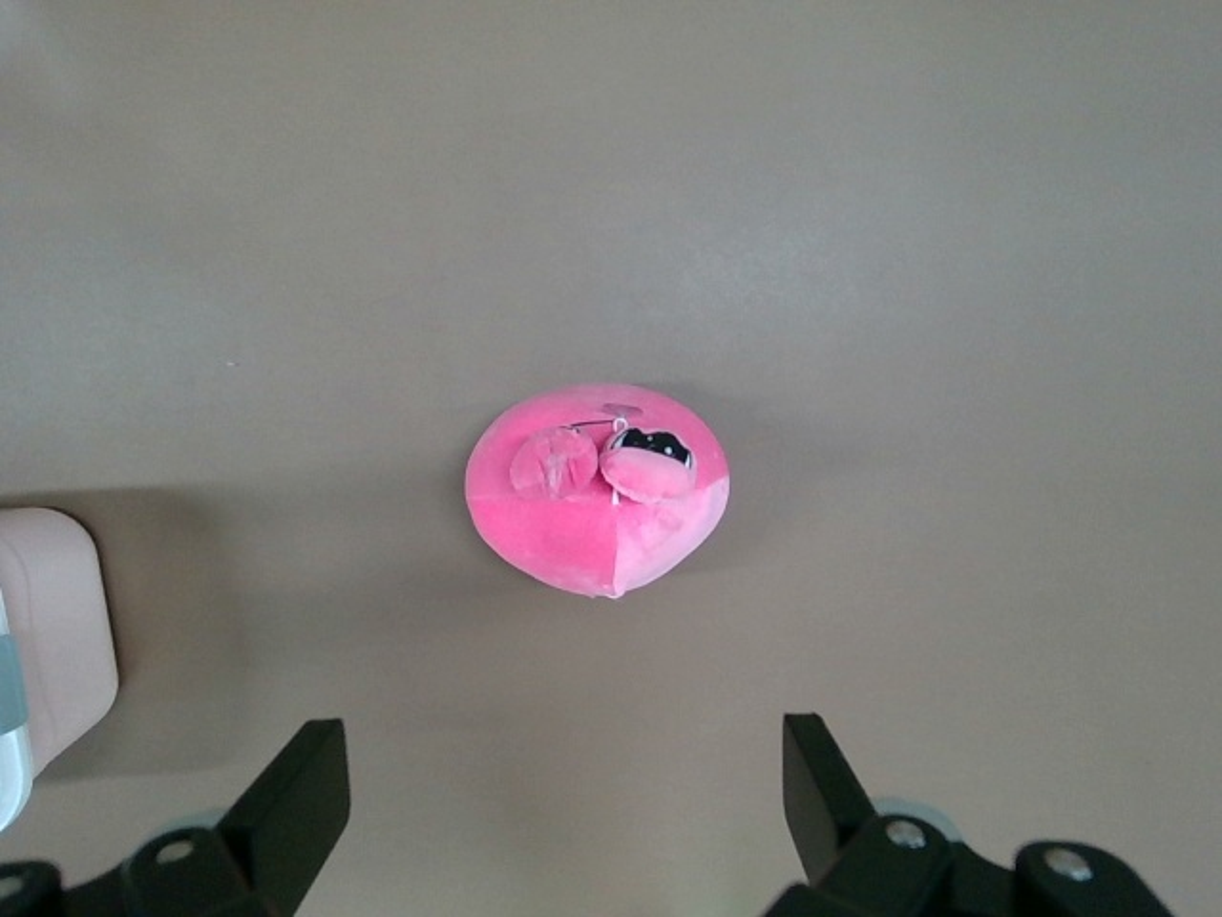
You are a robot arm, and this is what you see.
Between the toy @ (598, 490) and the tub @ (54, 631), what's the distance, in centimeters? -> 43.2
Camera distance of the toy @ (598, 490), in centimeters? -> 44.8
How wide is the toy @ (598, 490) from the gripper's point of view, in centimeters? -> 16.2
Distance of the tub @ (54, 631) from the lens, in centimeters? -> 54.4
